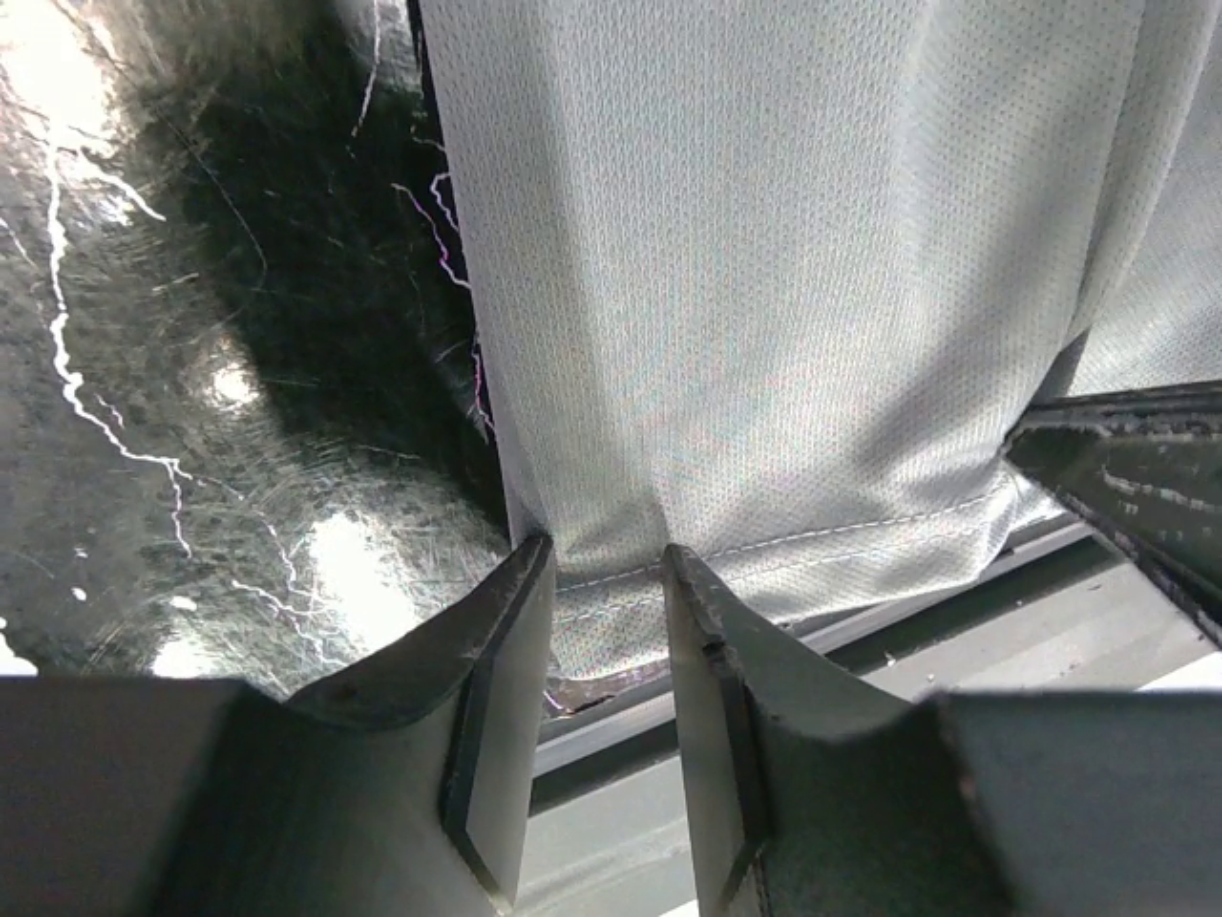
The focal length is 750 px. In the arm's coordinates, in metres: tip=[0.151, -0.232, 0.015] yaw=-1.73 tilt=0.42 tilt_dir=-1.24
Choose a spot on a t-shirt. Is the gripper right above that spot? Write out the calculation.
T-shirt: at (802, 287)
Going straight down, the gripper lands at: (600, 554)
Gap right in the image ~ 0.036 m
Gap up in the image ~ 0.053 m
Image right, in the arm's axes = (cos(yaw), sin(yaw)) = (cos(-1.73), sin(-1.73)) = (-0.159, -0.987)
Image up, in the arm's axes = (-sin(yaw), cos(yaw)) = (0.987, -0.159)
Move = gap right * image right + gap up * image up = 0.036 * (-0.159, -0.987) + 0.053 * (0.987, -0.159) = (0.047, -0.044) m
New position = tip + move = (0.151, -0.232) + (0.047, -0.044) = (0.198, -0.276) m
Distance to move = sqrt(0.047**2 + (-0.044)**2) = 0.064 m
Lined up (within 0.02 m)? 0.064 >= 0.02, so no
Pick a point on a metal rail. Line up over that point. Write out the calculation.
Metal rail: at (993, 633)
Going straight down, the gripper lands at: (600, 554)
Gap right in the image ~ 0.147 m
Gap up in the image ~ -0.094 m
Image right, in the arm's axes = (cos(yaw), sin(yaw)) = (cos(-1.73), sin(-1.73)) = (-0.159, -0.987)
Image up, in the arm's axes = (-sin(yaw), cos(yaw)) = (0.987, -0.159)
Move = gap right * image right + gap up * image up = 0.147 * (-0.159, -0.987) + (-0.094) * (0.987, -0.159) = (-0.116, -0.130) m
New position = tip + move = (0.151, -0.232) + (-0.116, -0.130) = (0.035, -0.362) m
Distance to move = sqrt((-0.116)**2 + (-0.130)**2) = 0.174 m
Lined up to begin with (within 0.02 m)? 0.174 >= 0.02, so no
